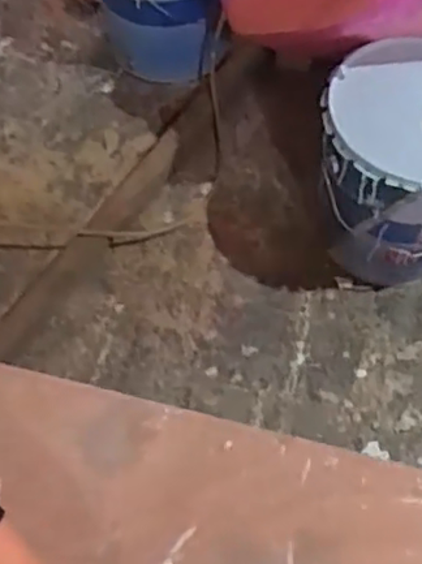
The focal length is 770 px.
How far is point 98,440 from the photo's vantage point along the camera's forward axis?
53.5cm

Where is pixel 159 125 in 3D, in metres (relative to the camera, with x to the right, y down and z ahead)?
(-0.106, -0.322, 1.566)

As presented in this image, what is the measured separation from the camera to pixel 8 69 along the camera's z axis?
1676mm

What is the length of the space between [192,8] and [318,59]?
0.30 meters

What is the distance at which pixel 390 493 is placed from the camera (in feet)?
1.66

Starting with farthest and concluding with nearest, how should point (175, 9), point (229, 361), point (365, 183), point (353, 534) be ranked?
point (175, 9), point (229, 361), point (365, 183), point (353, 534)

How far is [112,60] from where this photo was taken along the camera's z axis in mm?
1701

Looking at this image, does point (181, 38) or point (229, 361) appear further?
point (181, 38)

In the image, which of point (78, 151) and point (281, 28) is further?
point (78, 151)

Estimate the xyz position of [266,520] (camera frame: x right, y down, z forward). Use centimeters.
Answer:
(3.6, 15.3, 50.3)

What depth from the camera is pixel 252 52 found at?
1.67m

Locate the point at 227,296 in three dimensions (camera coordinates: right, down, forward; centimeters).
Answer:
(3.0, 2.5, 137.3)

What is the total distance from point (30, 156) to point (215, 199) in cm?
38.7

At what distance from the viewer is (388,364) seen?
1289 millimetres

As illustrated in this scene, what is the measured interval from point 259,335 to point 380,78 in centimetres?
47.7

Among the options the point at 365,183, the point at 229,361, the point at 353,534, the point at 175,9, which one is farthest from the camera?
the point at 175,9

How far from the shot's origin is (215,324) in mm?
1349

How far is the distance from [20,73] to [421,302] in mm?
986

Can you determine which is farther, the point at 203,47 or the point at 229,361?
the point at 203,47

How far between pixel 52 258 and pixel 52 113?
0.39m

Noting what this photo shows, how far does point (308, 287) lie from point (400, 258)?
196 mm

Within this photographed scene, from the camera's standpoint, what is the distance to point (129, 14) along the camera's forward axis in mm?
1518

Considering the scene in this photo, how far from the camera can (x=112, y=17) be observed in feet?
5.27
